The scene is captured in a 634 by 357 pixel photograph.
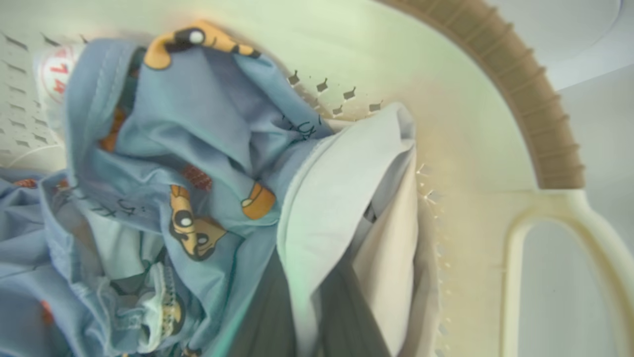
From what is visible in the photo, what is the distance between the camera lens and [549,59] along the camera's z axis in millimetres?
150

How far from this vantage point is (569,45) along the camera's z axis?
13.7 centimetres

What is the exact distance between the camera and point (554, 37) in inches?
5.15

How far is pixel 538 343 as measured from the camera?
0.202 m
